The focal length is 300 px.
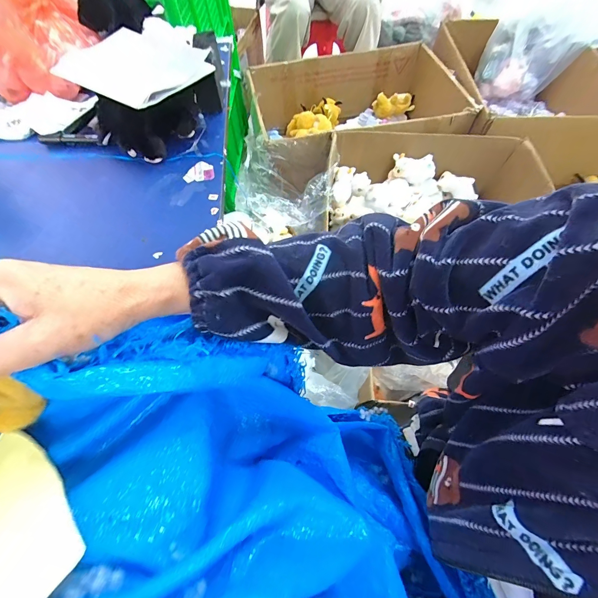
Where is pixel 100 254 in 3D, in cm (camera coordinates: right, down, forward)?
(-23.8, -5.3, 36.1)

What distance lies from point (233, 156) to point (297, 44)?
43.7 centimetres

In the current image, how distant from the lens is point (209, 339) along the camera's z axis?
0.23m

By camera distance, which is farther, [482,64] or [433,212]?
[482,64]

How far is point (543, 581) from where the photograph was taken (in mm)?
167

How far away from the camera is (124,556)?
0.677 feet

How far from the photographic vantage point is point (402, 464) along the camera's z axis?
329 mm

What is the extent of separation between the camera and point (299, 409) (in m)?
0.31

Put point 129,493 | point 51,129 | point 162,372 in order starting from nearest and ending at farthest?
point 162,372 → point 129,493 → point 51,129

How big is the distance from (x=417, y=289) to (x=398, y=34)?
1573 millimetres

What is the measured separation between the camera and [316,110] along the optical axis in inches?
48.14

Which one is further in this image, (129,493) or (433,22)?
(433,22)

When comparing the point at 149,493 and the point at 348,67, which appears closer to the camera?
the point at 149,493

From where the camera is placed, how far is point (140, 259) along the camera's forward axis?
36.2 centimetres

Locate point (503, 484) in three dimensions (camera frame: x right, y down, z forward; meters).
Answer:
(0.146, 0.132, 0.217)

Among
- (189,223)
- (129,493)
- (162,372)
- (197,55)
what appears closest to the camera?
(162,372)

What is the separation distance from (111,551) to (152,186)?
39.8 centimetres

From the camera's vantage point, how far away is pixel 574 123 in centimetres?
87.4

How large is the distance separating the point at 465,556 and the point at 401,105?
1.48 meters

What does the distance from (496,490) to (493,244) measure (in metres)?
0.18

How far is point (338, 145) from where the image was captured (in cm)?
96.2

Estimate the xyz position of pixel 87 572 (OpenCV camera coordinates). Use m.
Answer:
(-0.143, 0.185, 0.203)

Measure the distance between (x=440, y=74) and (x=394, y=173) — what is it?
0.52 m
